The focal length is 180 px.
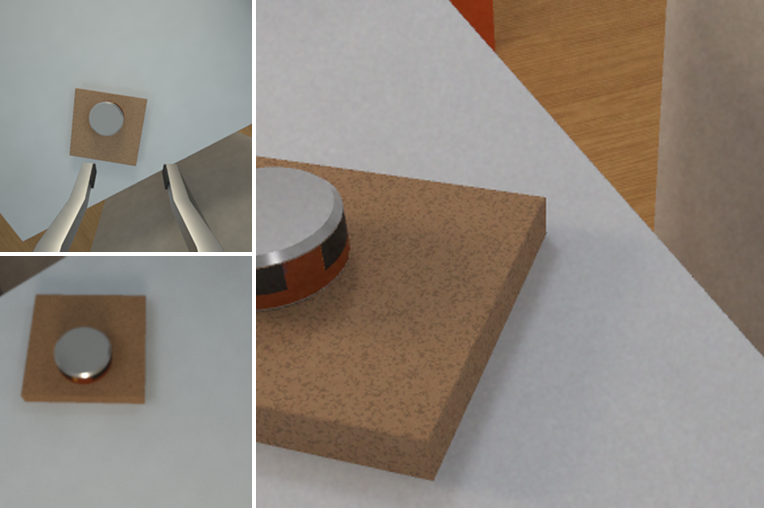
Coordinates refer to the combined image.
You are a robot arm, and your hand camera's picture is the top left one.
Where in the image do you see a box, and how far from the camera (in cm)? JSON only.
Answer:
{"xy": [107, 145], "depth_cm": 47.7}

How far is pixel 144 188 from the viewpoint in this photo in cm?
112.5

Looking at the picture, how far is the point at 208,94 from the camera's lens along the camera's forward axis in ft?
1.505

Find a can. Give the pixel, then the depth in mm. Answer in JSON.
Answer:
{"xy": [106, 118], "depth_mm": 426}

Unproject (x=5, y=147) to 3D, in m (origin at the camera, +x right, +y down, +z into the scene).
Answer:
(-0.359, 0.064, 0.527)

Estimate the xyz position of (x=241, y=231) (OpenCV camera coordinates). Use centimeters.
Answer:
(37.2, 33.8, 56.0)

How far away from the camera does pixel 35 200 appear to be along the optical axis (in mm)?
557

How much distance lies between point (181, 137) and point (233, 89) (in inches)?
7.16

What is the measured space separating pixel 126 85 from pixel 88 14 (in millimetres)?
196

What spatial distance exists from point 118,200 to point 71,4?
3.553 ft

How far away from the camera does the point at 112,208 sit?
111.8cm

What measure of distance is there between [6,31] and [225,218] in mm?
902

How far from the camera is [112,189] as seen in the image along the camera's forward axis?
53.2cm

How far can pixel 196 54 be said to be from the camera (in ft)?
1.448

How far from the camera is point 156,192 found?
1.006m

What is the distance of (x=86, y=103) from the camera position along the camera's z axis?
457 millimetres
